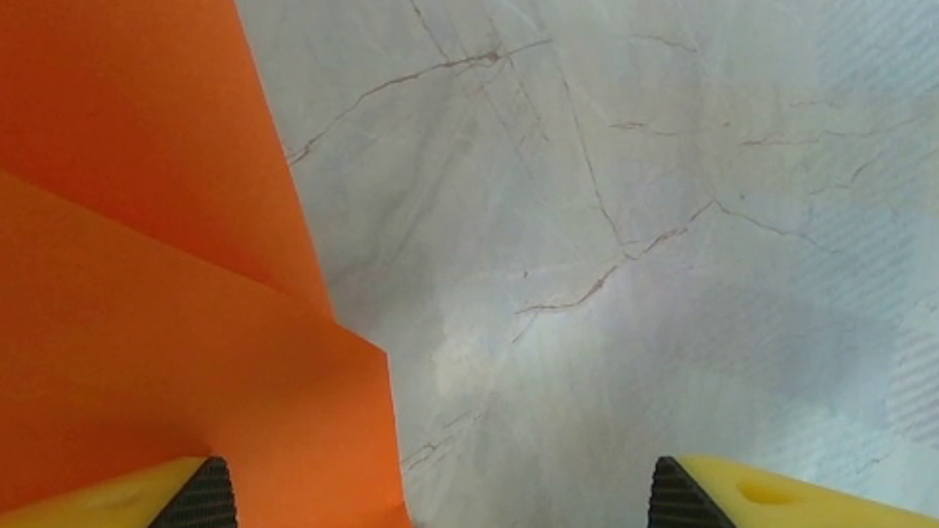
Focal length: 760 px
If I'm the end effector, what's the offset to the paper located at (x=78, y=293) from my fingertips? 1.5 in to the left, 1.2 in up and 0.1 in back.
